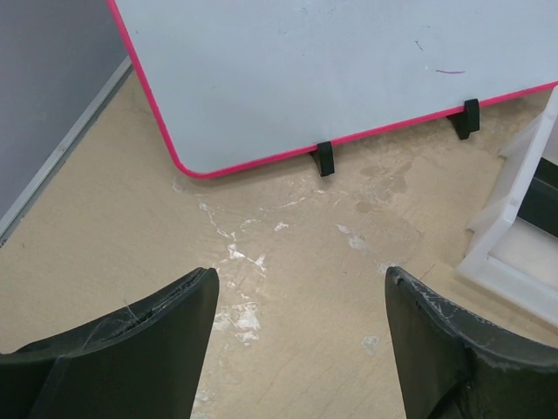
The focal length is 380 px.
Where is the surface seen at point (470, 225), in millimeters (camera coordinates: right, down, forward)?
(184, 15, 342)

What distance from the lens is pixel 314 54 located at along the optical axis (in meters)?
0.313

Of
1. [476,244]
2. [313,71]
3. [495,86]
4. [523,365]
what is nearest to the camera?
[523,365]

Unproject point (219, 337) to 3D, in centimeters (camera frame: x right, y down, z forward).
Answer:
(-5.1, 11.1, 33.3)

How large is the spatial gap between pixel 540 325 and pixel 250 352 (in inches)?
10.48

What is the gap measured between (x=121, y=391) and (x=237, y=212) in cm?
28.7

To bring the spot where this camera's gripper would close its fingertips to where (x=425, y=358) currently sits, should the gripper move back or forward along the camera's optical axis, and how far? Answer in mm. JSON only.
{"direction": "back", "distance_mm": 56}

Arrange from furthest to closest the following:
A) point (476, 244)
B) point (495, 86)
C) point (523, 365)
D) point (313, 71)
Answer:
1. point (495, 86)
2. point (313, 71)
3. point (476, 244)
4. point (523, 365)

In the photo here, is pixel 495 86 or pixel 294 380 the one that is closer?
pixel 294 380

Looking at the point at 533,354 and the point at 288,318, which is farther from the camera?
the point at 288,318

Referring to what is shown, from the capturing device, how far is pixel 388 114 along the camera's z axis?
343 mm

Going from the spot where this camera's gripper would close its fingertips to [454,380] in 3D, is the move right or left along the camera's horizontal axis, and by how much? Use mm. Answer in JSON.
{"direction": "right", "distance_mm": 27}

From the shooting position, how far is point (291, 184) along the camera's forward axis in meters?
0.369

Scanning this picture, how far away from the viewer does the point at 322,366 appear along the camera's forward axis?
1.051ft

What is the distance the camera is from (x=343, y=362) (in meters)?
0.320

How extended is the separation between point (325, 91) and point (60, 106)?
28.0 cm

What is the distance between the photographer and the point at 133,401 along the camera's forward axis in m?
0.084

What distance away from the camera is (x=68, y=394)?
0.063 metres

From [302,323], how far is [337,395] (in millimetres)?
67

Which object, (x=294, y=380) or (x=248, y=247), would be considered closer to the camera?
(x=294, y=380)

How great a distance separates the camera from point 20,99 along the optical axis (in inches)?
14.79

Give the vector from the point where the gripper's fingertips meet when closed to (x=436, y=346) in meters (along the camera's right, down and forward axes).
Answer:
(0.028, 0.005, -0.064)

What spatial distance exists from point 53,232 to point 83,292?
0.214ft

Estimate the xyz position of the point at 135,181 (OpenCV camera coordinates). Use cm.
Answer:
(-13.7, -2.7, 37.8)

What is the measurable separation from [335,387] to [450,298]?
0.131m

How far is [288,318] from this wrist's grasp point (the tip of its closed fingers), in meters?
0.198

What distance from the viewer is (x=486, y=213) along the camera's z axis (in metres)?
0.309
